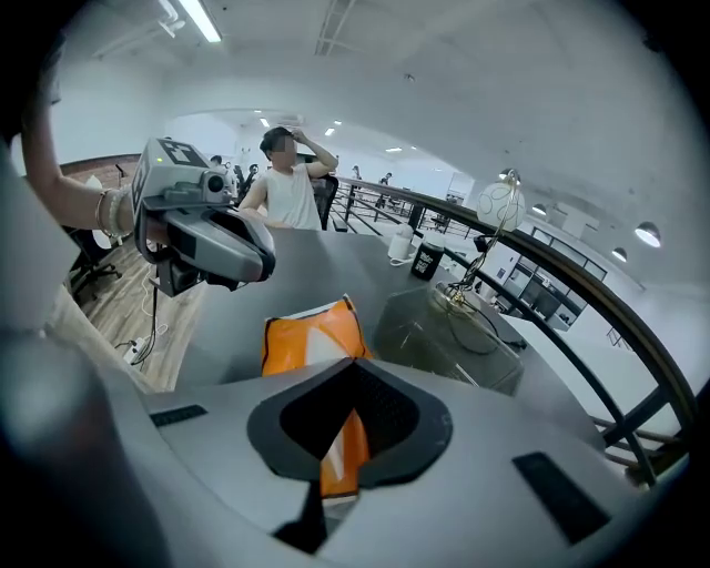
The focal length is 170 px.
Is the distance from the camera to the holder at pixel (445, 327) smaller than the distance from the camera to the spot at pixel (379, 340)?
No
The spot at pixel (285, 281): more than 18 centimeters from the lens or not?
Yes
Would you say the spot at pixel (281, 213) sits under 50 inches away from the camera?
Yes
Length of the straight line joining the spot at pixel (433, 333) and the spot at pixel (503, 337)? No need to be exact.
9 inches
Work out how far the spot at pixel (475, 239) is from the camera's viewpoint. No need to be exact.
13 inches
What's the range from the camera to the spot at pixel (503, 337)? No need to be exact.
14 inches
